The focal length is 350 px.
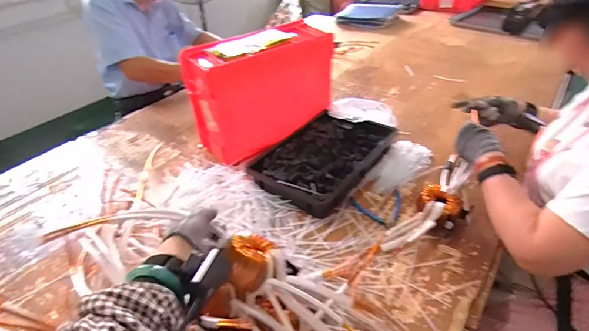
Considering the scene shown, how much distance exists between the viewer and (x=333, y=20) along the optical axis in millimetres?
2108

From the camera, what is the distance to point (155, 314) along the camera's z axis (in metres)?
0.32

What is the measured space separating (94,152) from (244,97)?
55.2 cm

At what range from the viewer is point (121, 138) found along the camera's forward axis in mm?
1196

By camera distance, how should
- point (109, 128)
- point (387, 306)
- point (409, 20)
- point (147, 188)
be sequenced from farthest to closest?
1. point (409, 20)
2. point (109, 128)
3. point (147, 188)
4. point (387, 306)

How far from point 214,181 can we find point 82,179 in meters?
0.40

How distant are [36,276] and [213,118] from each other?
0.52 metres

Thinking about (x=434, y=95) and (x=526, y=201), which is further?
(x=434, y=95)

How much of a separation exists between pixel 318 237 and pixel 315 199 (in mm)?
88

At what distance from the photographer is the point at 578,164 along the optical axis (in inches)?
24.34

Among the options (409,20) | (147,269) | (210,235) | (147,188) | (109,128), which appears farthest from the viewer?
(409,20)

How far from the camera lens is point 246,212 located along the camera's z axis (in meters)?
0.82

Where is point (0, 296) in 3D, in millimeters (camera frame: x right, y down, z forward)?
(-595, 266, 714)

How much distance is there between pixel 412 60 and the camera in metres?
1.53

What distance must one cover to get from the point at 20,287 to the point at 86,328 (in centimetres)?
60.7

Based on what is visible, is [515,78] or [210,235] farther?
[515,78]

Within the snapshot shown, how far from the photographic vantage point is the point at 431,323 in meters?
0.59

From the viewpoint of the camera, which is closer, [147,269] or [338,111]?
[147,269]

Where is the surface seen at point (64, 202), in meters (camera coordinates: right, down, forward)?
(-0.606, 0.098, 0.928)

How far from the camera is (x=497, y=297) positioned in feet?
2.55

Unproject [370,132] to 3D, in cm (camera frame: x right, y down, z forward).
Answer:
(21.5, -9.4, 99.8)

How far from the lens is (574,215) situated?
56.4 cm

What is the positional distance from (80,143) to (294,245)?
84.3 centimetres
